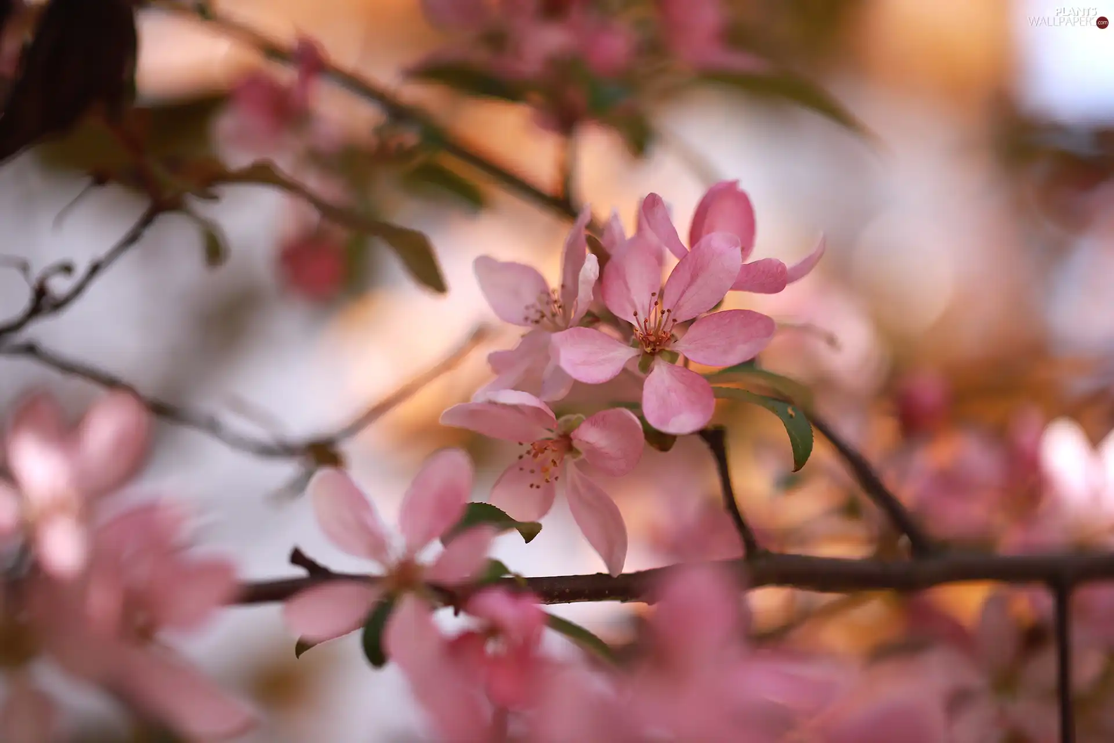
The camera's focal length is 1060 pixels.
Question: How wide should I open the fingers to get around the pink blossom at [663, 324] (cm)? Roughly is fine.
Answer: 3

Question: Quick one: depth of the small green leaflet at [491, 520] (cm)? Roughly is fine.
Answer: 18

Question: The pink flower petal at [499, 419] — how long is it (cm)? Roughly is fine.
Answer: 2

